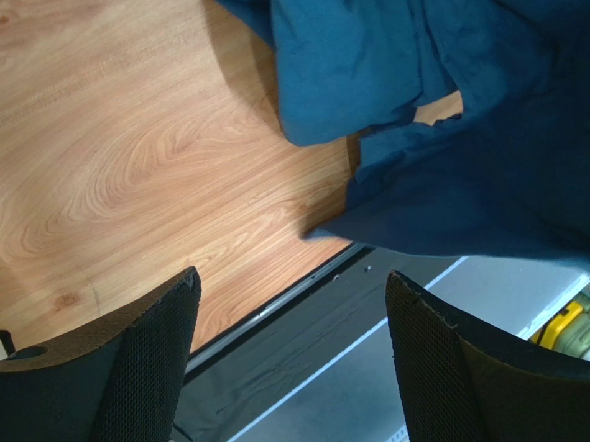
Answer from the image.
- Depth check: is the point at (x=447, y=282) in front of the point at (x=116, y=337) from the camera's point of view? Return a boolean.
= False
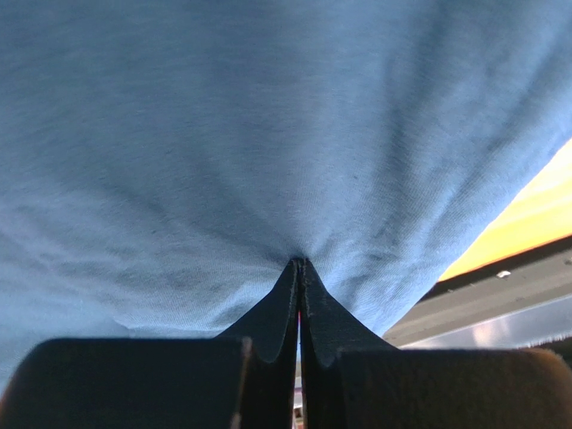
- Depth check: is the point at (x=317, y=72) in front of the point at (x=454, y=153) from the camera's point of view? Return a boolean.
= True
